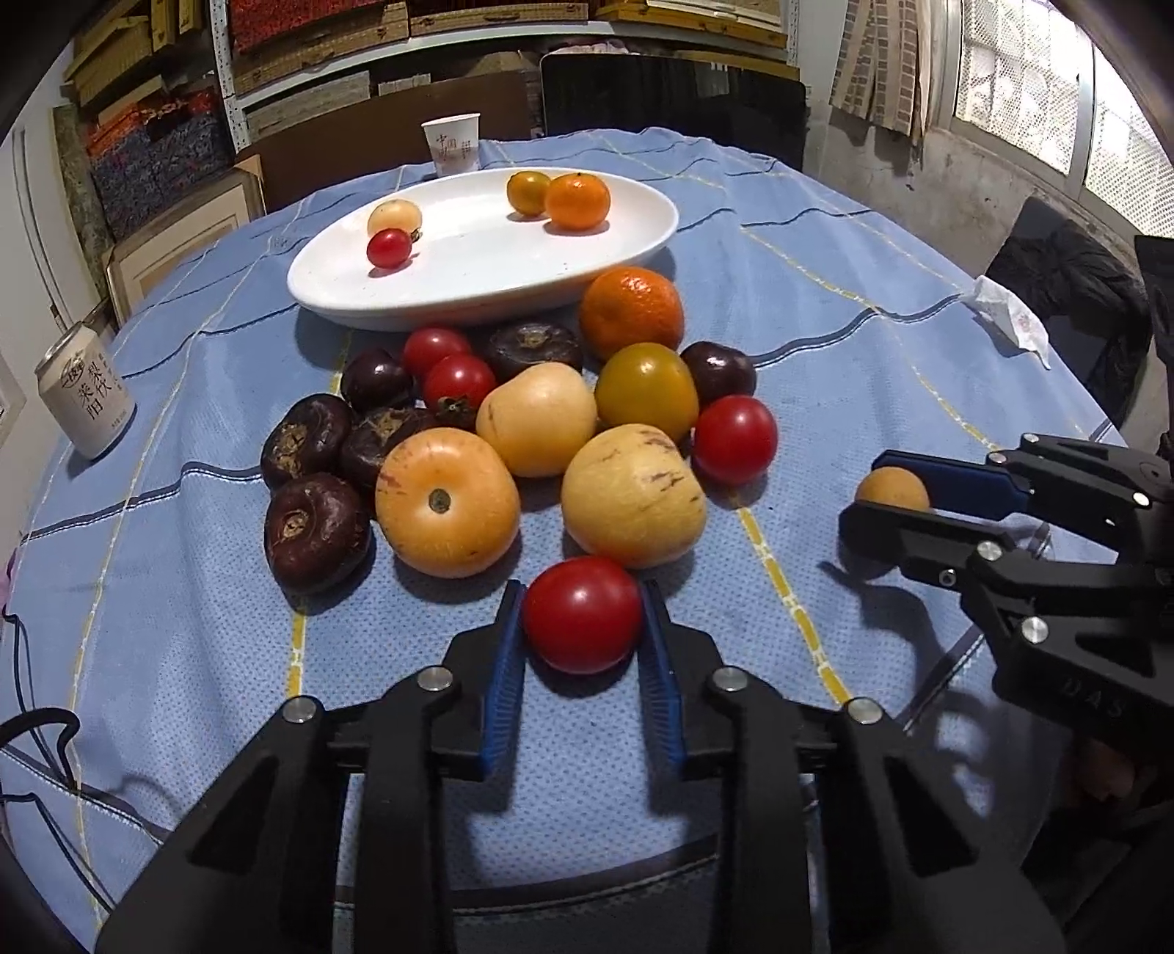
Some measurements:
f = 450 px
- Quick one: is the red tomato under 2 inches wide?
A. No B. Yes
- B
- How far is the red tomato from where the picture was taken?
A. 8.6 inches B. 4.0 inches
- B
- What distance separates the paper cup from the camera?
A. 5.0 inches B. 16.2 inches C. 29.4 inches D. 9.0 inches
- B
